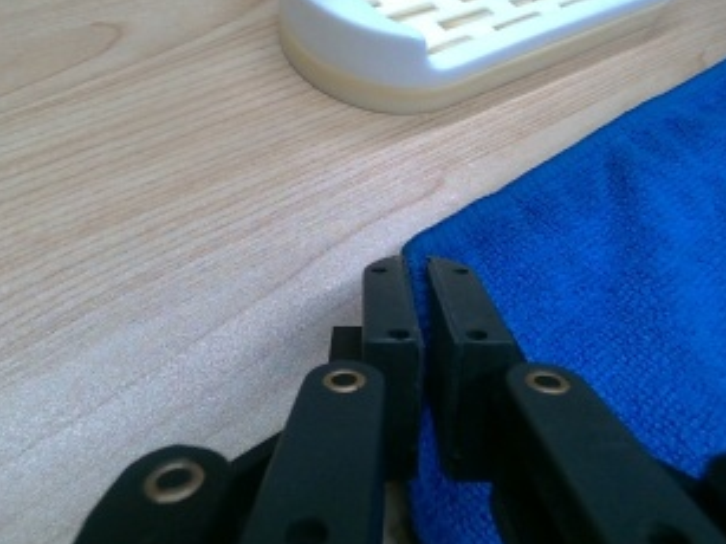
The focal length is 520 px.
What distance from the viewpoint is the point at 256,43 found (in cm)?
15.7

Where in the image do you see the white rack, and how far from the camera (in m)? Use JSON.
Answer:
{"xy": [452, 34], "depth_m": 0.151}

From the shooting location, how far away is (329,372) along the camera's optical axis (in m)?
0.072

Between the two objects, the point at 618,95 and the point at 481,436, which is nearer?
the point at 481,436

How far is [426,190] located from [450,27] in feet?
0.183

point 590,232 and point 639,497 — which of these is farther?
point 590,232

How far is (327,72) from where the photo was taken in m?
0.142

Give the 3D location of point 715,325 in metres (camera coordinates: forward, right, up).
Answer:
(0.128, 0.089, -0.013)

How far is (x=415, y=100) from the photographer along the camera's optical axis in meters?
0.147

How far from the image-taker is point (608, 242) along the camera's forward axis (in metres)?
0.135

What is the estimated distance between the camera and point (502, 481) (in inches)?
2.90

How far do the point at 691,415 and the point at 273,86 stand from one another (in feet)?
0.447

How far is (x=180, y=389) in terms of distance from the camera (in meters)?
0.101

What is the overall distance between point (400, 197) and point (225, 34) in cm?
7.8

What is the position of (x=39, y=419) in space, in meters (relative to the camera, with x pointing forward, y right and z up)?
(0.094, -0.059, -0.027)

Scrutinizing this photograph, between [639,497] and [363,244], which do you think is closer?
[639,497]

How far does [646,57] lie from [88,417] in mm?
210

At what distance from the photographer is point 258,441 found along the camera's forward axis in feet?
0.322
